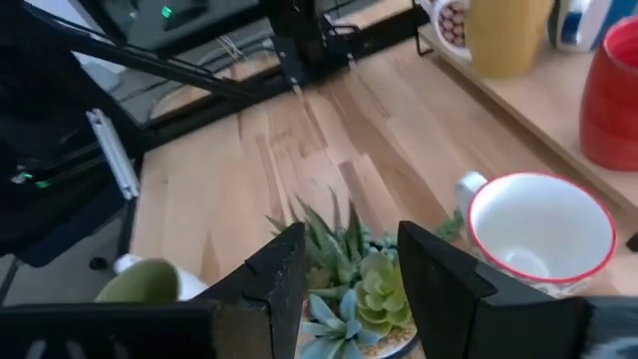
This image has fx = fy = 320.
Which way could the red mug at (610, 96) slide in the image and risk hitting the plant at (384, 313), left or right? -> left
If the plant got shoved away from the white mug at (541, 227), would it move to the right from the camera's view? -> no
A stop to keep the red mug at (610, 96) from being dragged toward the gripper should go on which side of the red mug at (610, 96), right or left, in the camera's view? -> left
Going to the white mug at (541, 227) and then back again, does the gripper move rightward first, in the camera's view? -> yes
